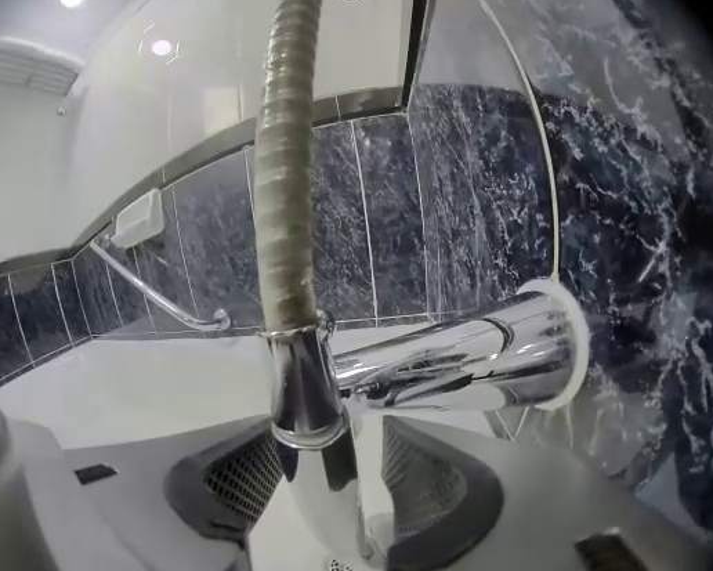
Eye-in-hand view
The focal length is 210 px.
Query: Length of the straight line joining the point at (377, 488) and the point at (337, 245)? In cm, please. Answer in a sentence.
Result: The segment joining the point at (377, 488) and the point at (337, 245) has a length of 38.5cm.
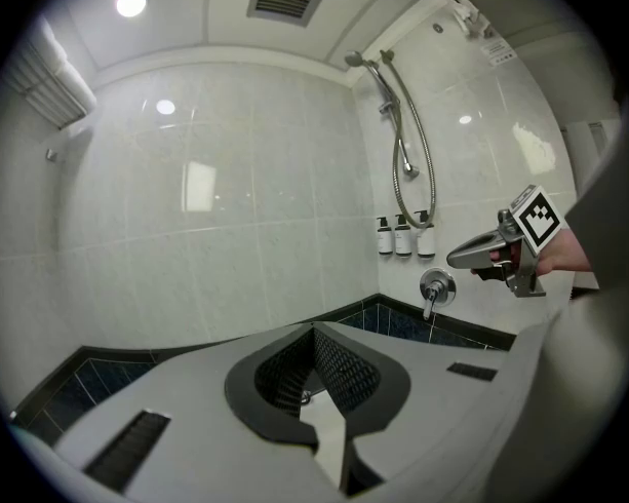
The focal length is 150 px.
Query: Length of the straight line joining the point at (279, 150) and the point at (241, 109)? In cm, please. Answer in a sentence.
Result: The segment joining the point at (279, 150) and the point at (241, 109) has a length of 24.2cm.
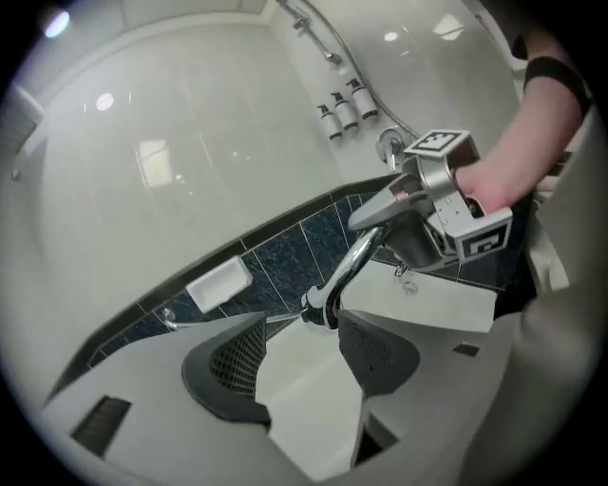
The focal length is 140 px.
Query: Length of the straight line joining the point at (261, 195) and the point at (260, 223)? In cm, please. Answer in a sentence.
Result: The segment joining the point at (261, 195) and the point at (260, 223) has a length of 11.0cm.
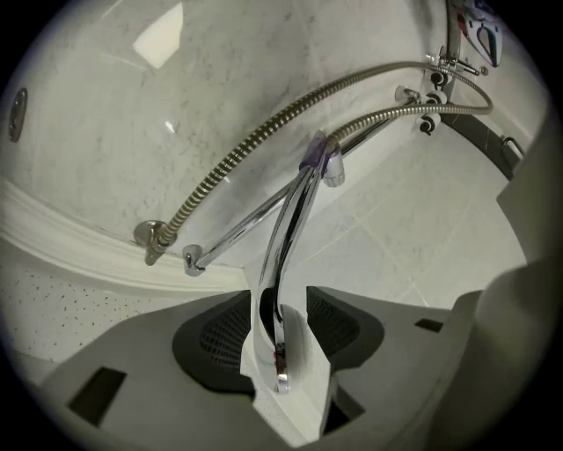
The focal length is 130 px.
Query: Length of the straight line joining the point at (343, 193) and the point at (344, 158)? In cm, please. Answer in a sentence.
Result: The segment joining the point at (343, 193) and the point at (344, 158) has a length of 14.4cm.
